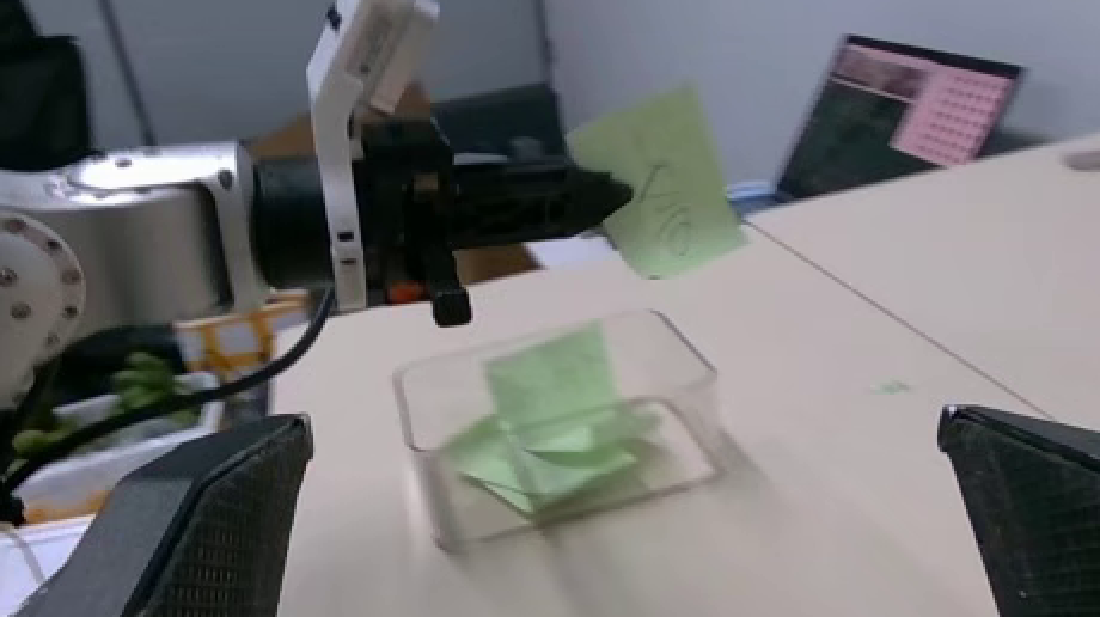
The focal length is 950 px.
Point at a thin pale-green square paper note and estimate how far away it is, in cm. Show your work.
Pixel: (663, 214)
Edge pixels: (628, 107), (693, 269)
Apparent size = sqrt((693 - 628)^2 + (269 - 107)^2) = 175 px
Actual size: about 6.9 cm
Depth = focal length * actual size / apparent size = 950 * 6.9 / 175 = 37.5 cm
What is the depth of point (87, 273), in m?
0.301
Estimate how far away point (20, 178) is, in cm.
30.2
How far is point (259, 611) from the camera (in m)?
0.085
